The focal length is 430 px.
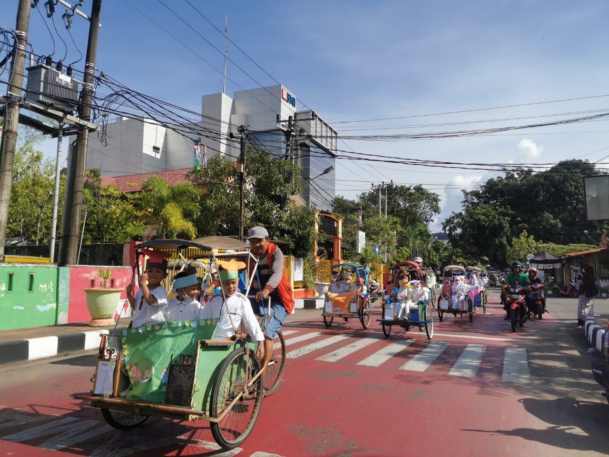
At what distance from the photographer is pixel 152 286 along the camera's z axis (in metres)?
4.35

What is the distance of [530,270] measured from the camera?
42.4 feet

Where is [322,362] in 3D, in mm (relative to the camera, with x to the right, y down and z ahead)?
(315, 2297, 7453)

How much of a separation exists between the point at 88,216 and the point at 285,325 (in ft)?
44.6

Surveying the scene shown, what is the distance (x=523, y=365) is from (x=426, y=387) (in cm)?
252

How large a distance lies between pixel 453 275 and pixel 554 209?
40.7 m

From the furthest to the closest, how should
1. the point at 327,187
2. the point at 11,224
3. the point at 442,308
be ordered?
1. the point at 327,187
2. the point at 11,224
3. the point at 442,308

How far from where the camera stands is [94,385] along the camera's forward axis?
12.2 feet

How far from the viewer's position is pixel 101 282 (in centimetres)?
1218

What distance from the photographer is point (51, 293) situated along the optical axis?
35.4ft

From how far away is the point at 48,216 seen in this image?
23125 mm

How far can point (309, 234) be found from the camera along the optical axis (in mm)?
20094

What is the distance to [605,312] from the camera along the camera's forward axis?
16.5m

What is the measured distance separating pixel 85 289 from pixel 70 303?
1.11 m

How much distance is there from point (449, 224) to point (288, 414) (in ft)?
167

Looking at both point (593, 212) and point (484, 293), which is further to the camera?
point (484, 293)

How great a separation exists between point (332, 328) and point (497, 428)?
749cm

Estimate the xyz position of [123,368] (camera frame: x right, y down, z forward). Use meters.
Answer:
(-1.55, 1.20, 3.71)

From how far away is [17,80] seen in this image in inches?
394

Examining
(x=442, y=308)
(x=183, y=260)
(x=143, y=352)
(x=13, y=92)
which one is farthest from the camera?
(x=442, y=308)

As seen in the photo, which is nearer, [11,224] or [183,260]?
[183,260]

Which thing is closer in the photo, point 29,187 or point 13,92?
point 13,92

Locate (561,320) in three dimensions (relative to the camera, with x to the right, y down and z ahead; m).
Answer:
(8.48, 3.02, 14.27)
